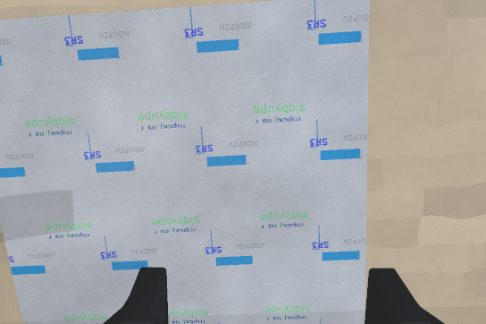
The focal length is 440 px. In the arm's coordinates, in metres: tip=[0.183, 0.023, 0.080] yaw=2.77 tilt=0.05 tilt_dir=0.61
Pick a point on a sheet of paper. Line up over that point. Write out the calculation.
Sheet of paper: pixel (182, 166)
Spot straight below the gripper: (258, 171)
Gap right in the image ≈ -0.042 m
Gap up in the image ≈ 0.002 m
Image right, in the arm's axes = (cos(yaw), sin(yaw)) = (cos(2.77), sin(2.77)) = (-0.932, 0.363)
Image up, in the arm's axes = (-sin(yaw), cos(yaw)) = (-0.363, -0.932)
Move = gap right × image right + gap up × image up = -0.042 × (-0.932, 0.363) + 0.002 × (-0.363, -0.932) = (0.038, -0.017) m
Target = tip + move = (0.183, 0.023) + (0.038, -0.017) = (0.221, 0.006) m
Distance to move = √(0.038² + (-0.017)²) = 0.042 m
Lined up before the move (within 0.02 m)? 0.042 ≥ 0.02, so no
